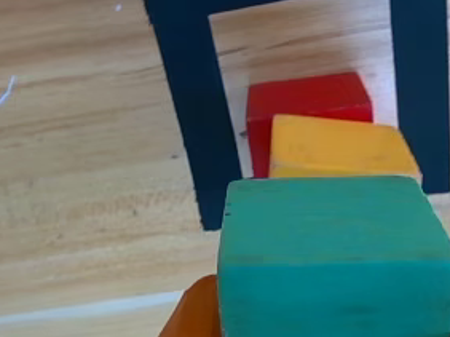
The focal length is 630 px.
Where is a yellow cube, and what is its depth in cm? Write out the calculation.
Position in the image: (308, 146)
Endpoints: (272, 145), (409, 150)
Span in the image = sqrt((409 - 272)**2 + (150 - 145)**2) = 137 px
Physical span ~ 3.9 cm
Distance = focal length * physical span / span in the image = 630 * 3.9 / 137 = 17.9 cm
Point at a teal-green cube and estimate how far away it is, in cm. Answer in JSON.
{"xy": [337, 265], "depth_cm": 10.6}
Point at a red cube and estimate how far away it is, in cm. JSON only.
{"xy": [337, 95], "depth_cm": 20.6}
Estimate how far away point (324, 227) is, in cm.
11.6
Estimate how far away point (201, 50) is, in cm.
22.2
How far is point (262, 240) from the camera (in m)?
0.113
